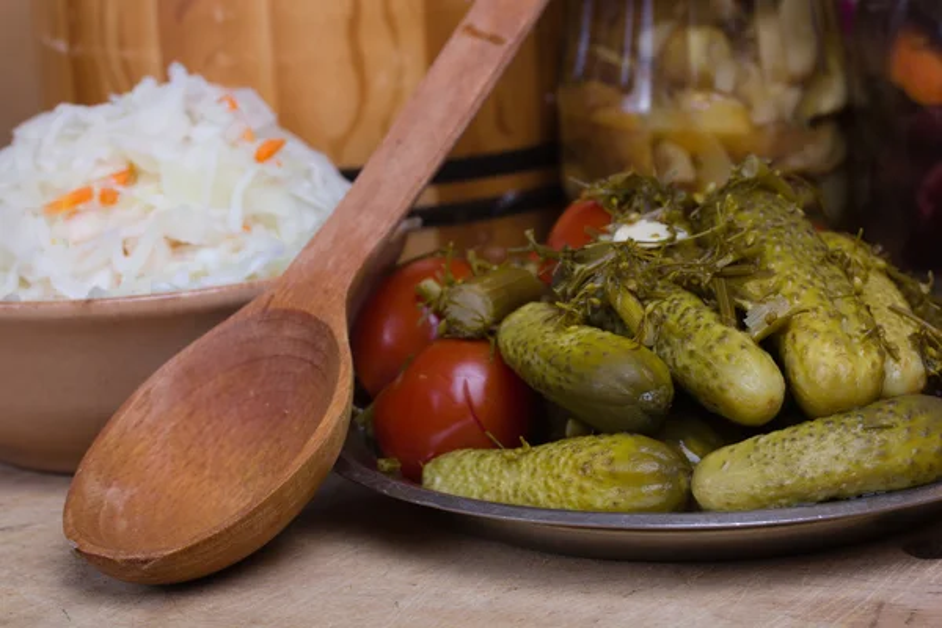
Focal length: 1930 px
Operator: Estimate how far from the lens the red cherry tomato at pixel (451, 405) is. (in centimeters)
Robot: Roughly 60.4 centimeters.
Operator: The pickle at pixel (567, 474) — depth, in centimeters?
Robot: That's 54.7 centimeters.
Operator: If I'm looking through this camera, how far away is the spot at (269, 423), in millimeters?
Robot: 598 millimeters or so.
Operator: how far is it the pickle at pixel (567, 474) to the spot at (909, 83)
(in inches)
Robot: Looks like 11.2 inches.
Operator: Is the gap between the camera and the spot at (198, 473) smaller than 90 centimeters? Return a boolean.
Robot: True
